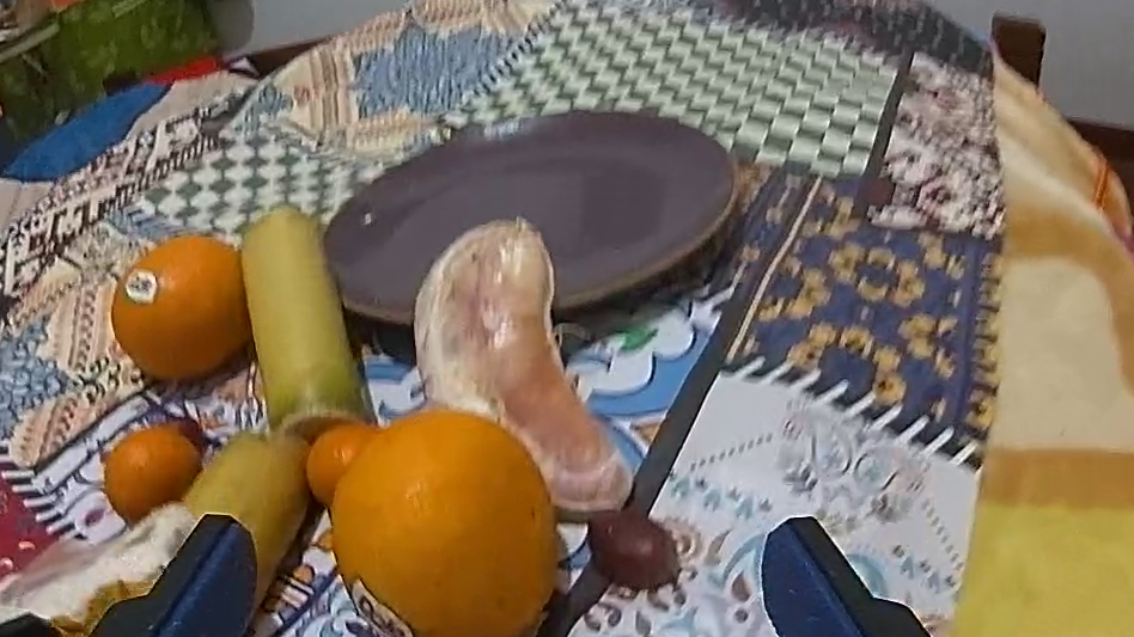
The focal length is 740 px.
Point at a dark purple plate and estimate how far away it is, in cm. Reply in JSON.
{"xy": [622, 196], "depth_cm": 33.6}
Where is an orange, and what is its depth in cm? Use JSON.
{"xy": [443, 509], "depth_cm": 16.0}
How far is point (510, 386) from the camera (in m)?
0.22
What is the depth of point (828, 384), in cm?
22.6
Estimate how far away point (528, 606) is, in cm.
16.9
